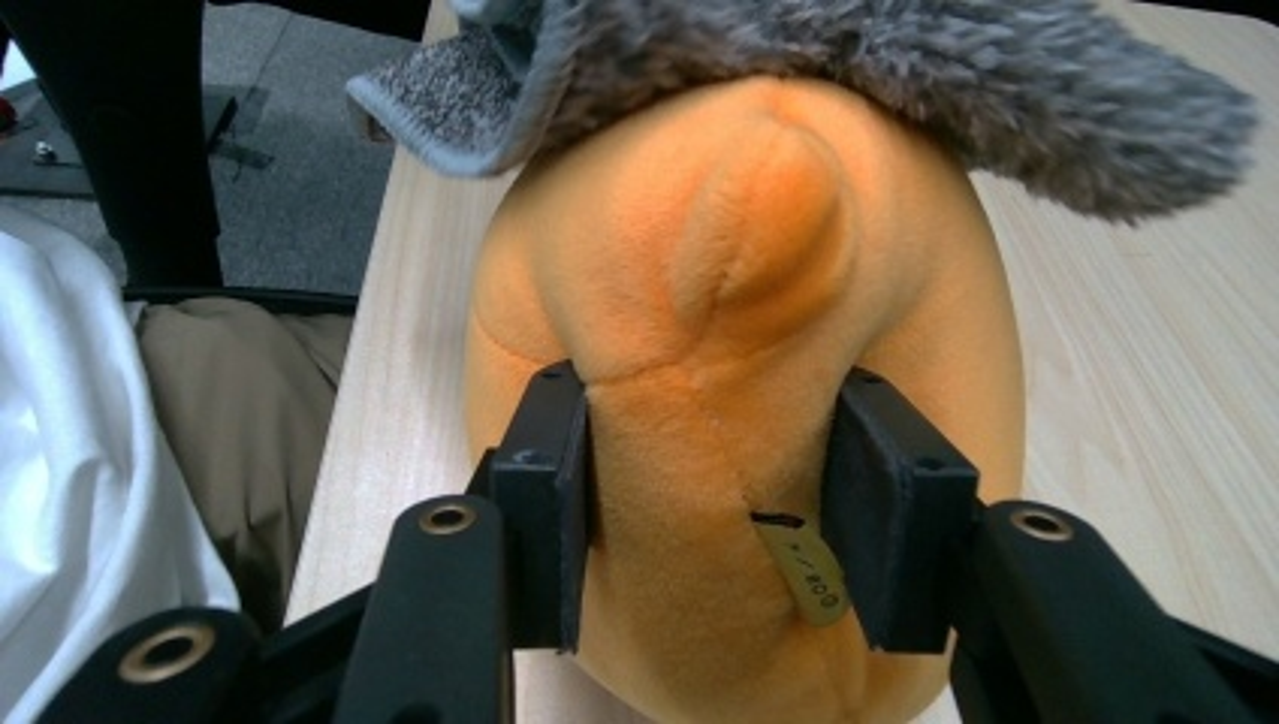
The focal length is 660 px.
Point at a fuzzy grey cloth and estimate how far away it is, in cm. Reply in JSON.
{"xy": [1069, 110], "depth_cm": 10.0}
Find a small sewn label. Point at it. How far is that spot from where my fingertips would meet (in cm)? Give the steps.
Where the fingertips would meet: pixel (691, 400), depth ≈ 11.2 cm
Small sewn label: pixel (806, 559), depth ≈ 8.7 cm
Ahead = object depth - fingertip depth = 8.7 - 11.2 = -2.5 cm
Right of the fingertips ≈ 1.3 cm
Down from the fingertips ≈ 2.0 cm
Distance = √(ahead² + right² + down²) = √((-2.5)² + 1.3² + 2.0²) = 3.5 cm
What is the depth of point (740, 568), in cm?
8.7
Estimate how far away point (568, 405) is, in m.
0.084
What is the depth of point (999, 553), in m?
0.062
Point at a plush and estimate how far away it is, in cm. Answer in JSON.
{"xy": [740, 242], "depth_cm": 7.6}
